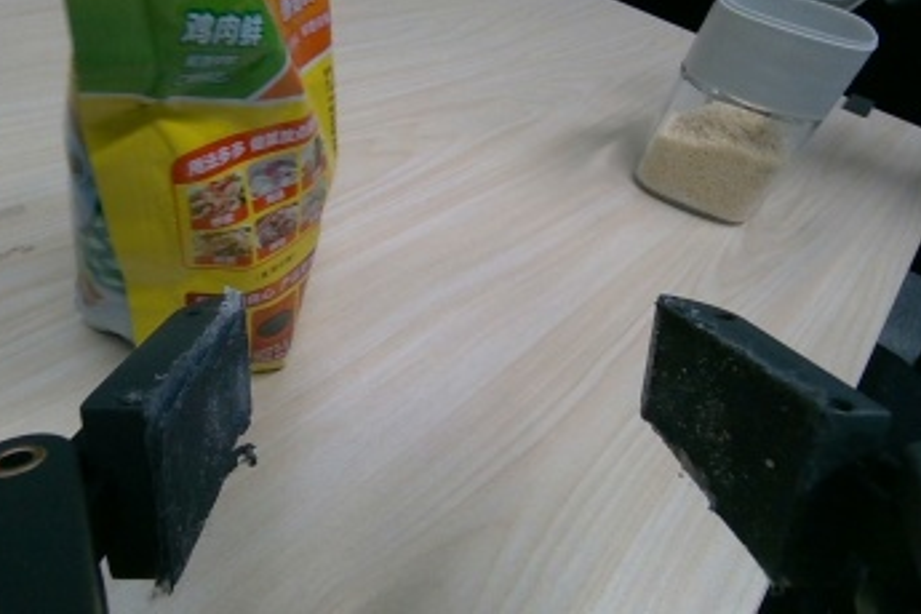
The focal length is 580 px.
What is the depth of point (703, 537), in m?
0.185
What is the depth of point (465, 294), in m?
0.248
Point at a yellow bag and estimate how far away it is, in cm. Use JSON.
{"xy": [204, 86], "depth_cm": 11.3}
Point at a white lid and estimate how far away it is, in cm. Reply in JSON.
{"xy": [780, 49], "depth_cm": 26.4}
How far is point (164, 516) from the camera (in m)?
0.067
